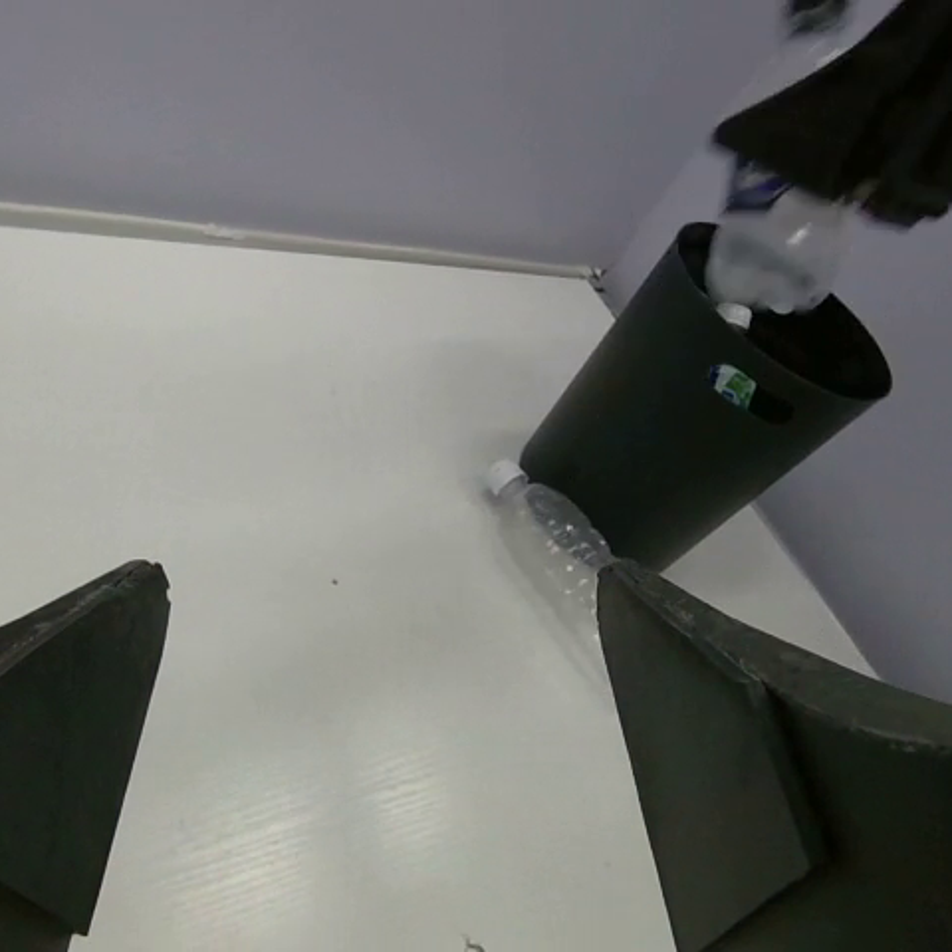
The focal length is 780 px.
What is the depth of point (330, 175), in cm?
77.4
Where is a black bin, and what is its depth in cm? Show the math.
Location: (643, 445)
Opposite edges: (605, 337), (788, 471)
Size in pixels = √((788 − 605)² + (471 − 337)²) = 227 px
Actual size ≈ 17.0 cm
Depth = focal length × actual size / size in pixels = 780 × 17.0 / 227 = 58.4 cm
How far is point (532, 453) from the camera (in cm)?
70.2
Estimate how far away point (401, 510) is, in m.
0.629
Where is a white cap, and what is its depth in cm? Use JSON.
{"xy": [502, 471], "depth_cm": 69.6}
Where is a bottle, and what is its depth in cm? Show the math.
Location: (560, 554)
Opposite edges: (535, 590), (607, 548)
Size in pixels = √((607 − 535)² + (590 − 548)²) = 83 px
Actual size ≈ 6.8 cm
Depth = focal length × actual size / size in pixels = 780 × 6.8 / 83 = 63.9 cm
